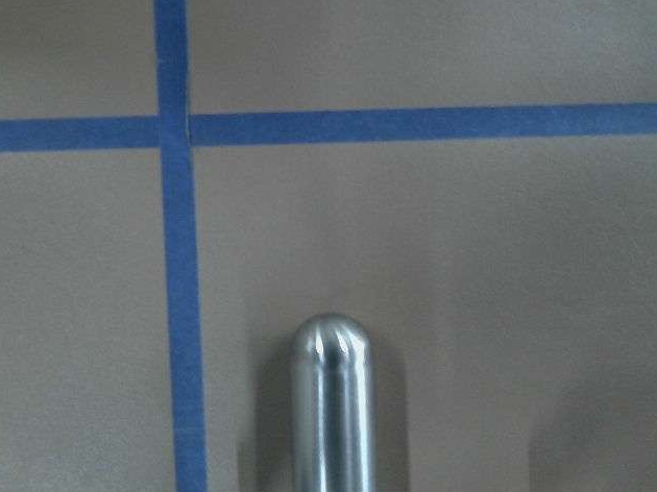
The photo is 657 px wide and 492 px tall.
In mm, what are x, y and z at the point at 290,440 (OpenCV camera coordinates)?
(-12, 61, 152)

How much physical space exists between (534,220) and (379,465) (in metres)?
0.092

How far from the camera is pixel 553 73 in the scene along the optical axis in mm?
151

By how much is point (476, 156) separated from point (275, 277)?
0.073 metres

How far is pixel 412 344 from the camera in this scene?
0.153 meters

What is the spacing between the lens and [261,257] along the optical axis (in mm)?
151

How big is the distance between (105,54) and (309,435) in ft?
0.428

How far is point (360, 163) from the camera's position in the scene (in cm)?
15.1

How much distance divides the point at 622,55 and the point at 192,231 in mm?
145

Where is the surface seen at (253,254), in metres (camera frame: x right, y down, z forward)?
(-0.023, 0.003, 0.151)

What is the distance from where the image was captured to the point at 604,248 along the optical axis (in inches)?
6.02

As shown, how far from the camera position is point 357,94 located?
0.151 m

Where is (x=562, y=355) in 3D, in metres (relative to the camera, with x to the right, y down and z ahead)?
(0.074, 0.035, 0.153)

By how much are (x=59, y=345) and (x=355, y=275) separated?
9.4cm

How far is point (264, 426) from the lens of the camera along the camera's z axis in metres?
0.152

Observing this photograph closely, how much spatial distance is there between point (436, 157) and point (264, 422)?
0.325 feet

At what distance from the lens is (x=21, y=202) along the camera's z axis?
0.149m

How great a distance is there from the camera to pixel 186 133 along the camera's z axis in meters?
0.150
